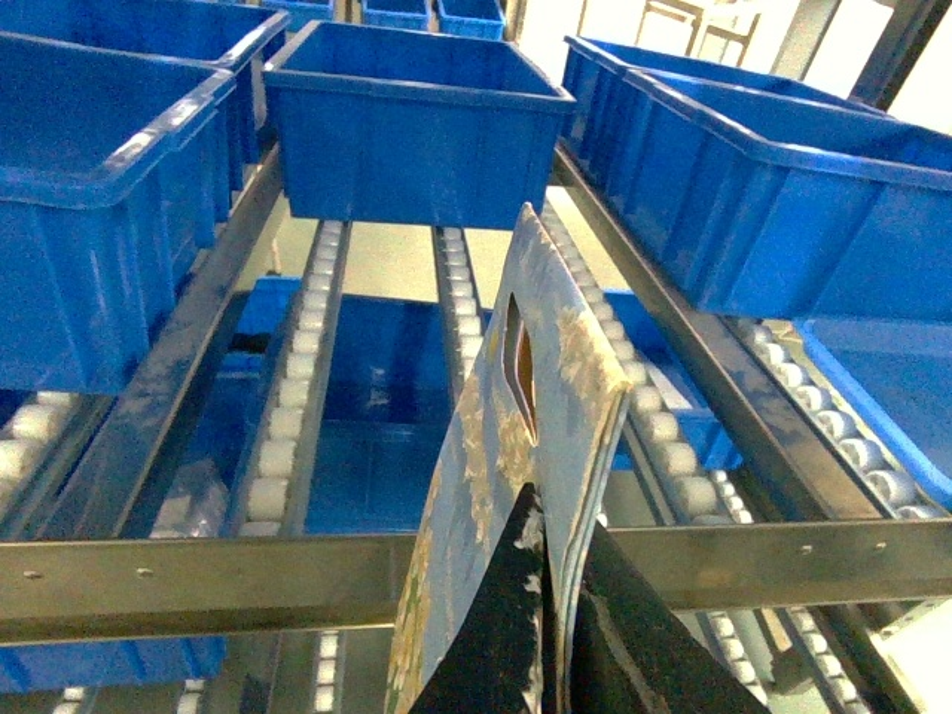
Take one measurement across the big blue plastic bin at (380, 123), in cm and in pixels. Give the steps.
Real size ≈ 34.0 cm
Edges: (276, 118), (557, 134)
Size in pixels = sqrt((557 - 276)^2 + (134 - 118)^2) = 281 px
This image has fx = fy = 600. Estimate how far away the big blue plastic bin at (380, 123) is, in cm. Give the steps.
Distance = focal length * real size / size in pixels = 600 * 34.0 / 281 = 72.6 cm
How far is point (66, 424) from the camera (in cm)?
44.7
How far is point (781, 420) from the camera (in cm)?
48.6
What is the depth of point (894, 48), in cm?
94.2
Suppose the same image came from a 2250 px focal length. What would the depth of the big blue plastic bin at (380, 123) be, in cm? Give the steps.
Distance = focal length * real size / size in pixels = 2250 * 34.0 / 281 = 272.2 cm
